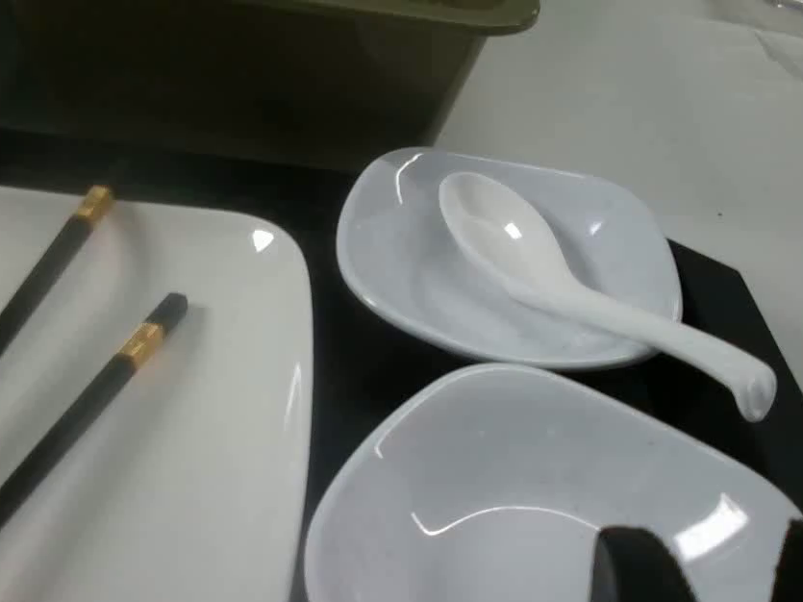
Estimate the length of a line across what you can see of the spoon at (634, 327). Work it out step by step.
Real size ~ 15.1 cm
Opposite edges: (438, 192), (764, 417)
Size in the image = sqrt((764 - 438)**2 + (417 - 192)**2) = 396 px
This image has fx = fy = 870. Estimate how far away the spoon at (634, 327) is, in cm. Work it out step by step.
Depth = focal length * real size / size in the image = 870 * 15.1 / 396 = 33.2 cm
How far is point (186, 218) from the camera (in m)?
0.352
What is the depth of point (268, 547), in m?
0.252
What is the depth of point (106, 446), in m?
0.268
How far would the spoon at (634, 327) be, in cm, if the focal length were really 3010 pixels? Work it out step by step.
Depth = focal length * real size / size in the image = 3010 * 15.1 / 396 = 114.8 cm
